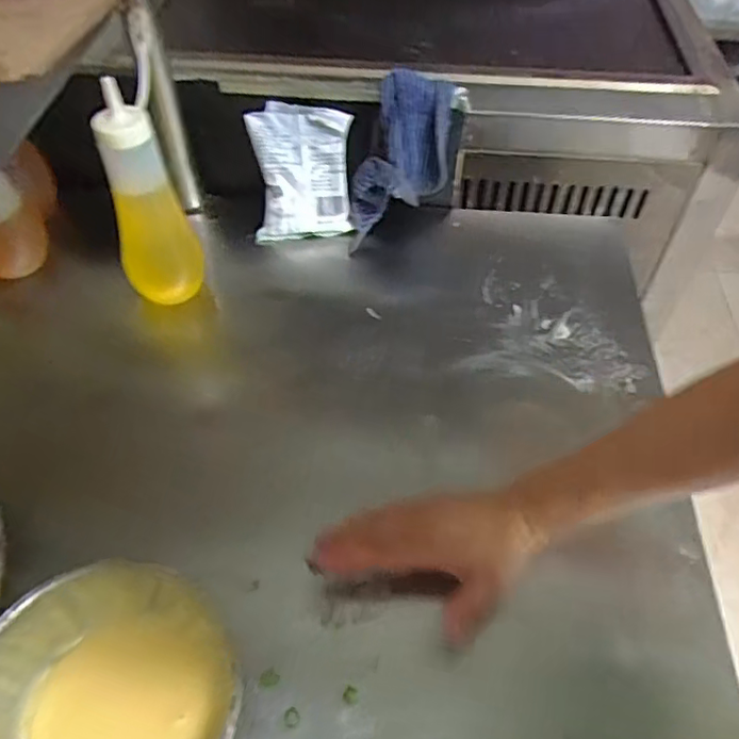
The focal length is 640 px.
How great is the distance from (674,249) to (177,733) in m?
0.85

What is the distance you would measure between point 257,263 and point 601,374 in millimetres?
443

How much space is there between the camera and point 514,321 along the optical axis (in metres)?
0.67

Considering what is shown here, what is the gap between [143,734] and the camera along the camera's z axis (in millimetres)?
407

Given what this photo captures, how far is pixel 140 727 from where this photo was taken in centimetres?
41.0

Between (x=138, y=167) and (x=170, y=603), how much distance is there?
0.37m

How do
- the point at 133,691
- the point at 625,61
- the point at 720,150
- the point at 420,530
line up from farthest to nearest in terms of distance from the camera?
the point at 625,61, the point at 720,150, the point at 420,530, the point at 133,691

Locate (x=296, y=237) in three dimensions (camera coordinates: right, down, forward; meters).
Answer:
(-0.085, -0.154, 0.750)

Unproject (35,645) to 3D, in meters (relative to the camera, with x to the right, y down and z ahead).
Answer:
(-0.224, 0.186, 0.431)

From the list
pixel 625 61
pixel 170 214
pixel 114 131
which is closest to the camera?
pixel 114 131

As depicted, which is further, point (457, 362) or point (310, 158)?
point (310, 158)

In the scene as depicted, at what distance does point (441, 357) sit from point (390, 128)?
9.94 inches

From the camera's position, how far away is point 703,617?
49.5cm

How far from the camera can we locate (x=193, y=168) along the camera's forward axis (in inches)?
30.48

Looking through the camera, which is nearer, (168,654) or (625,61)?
(168,654)

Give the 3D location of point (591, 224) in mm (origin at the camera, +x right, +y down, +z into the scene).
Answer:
(289, -189, 835)

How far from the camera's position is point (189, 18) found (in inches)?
48.43

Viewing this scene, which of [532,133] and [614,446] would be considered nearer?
[614,446]

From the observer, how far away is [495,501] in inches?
19.28

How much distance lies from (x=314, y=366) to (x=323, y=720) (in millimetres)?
320

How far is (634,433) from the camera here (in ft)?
1.48

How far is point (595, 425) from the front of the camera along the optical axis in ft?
2.02

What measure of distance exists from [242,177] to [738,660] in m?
1.32
